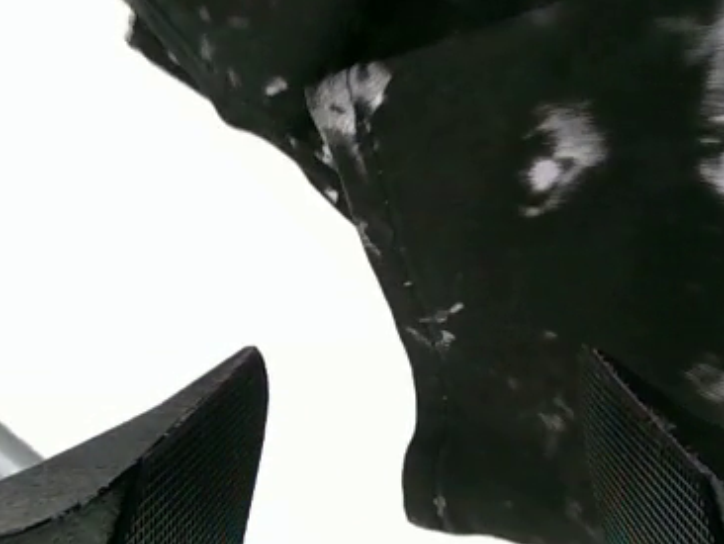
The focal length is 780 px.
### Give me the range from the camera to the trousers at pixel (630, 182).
7.6 inches

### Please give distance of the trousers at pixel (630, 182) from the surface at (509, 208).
1.4 inches

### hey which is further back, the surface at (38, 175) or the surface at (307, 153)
the surface at (38, 175)

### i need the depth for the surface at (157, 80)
11.6 inches

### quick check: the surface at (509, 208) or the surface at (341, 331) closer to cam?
the surface at (509, 208)

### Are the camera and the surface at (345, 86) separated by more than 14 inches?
no

